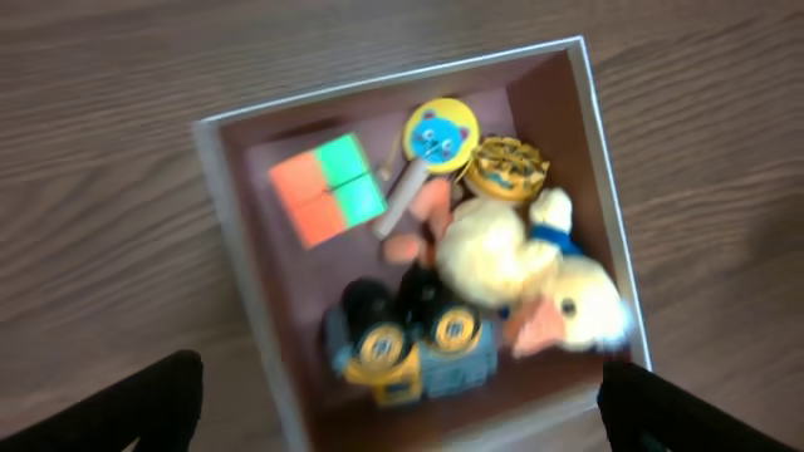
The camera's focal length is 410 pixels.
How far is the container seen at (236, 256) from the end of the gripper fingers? 0.119 m
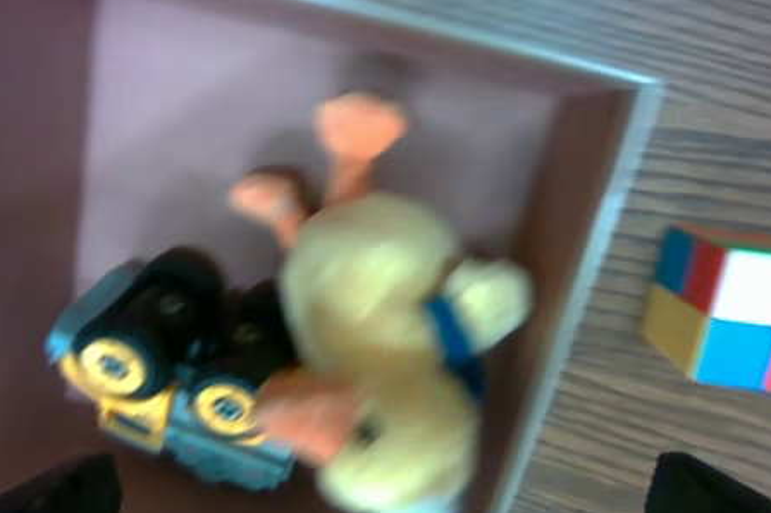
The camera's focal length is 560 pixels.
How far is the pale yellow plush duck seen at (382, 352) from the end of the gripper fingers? 0.087 m
